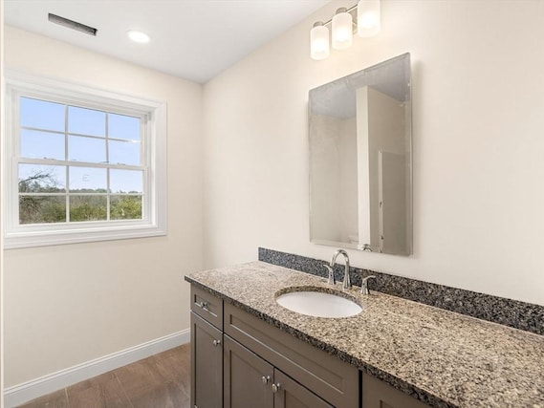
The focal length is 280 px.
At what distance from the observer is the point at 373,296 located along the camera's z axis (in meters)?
1.35

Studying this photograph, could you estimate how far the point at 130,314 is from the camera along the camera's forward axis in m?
2.47

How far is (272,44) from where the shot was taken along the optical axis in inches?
80.2

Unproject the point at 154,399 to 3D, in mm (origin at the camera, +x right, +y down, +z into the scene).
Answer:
(-805, 1348, 2003)

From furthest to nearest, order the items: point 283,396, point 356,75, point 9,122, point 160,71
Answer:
point 160,71, point 9,122, point 356,75, point 283,396

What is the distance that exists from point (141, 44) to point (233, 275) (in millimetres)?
1803

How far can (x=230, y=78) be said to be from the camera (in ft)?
8.07

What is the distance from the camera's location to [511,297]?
102 centimetres

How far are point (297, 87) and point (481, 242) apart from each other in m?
1.37

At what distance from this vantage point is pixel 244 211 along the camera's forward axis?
233 cm

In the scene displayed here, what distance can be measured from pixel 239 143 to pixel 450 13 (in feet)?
5.26

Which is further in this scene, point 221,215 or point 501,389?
point 221,215

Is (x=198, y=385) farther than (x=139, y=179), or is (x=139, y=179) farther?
(x=139, y=179)

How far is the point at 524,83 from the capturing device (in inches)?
39.0

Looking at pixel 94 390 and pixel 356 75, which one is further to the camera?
pixel 94 390

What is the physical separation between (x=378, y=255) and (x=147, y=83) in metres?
2.35

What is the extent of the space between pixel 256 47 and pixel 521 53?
5.46 ft

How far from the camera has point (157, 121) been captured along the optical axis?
2.58m

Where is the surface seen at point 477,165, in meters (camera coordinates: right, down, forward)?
(0.83, -0.15, 1.11)

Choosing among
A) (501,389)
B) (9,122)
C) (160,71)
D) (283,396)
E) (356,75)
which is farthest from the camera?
(160,71)

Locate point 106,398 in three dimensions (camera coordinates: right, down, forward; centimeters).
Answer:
(-114, 135, 203)

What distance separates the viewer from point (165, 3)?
5.54ft

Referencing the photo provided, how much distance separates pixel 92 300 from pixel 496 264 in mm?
2625
